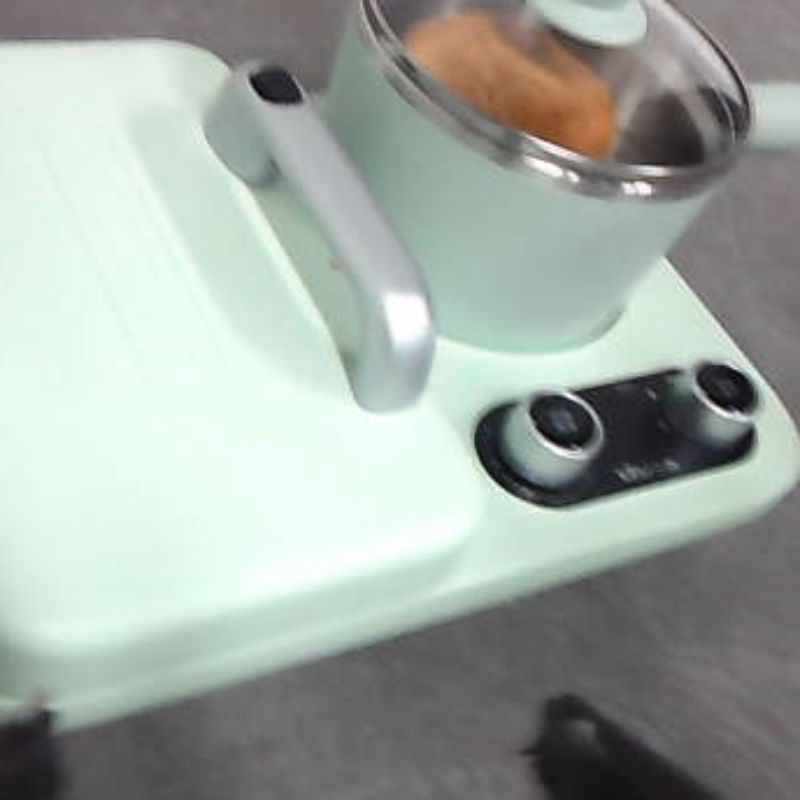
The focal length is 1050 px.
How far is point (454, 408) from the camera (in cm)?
39.4
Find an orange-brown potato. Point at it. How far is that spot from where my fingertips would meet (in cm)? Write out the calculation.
Where the fingertips would meet: pixel (309, 733), depth ≈ 12.3 cm
Orange-brown potato: pixel (517, 73), depth ≈ 39.4 cm
Ahead = object depth - fingertip depth = 39.4 - 12.3 = 27.1 cm
Right of the fingertips ≈ 7.9 cm
Down from the fingertips ≈ -18.1 cm
Total distance = sqrt(ahead^2 + right^2 + down^2) = sqrt(27.1^2 + 7.9^2 + (-18.1)^2) = 33.5 cm
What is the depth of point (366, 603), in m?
0.32
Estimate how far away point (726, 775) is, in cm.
40.1
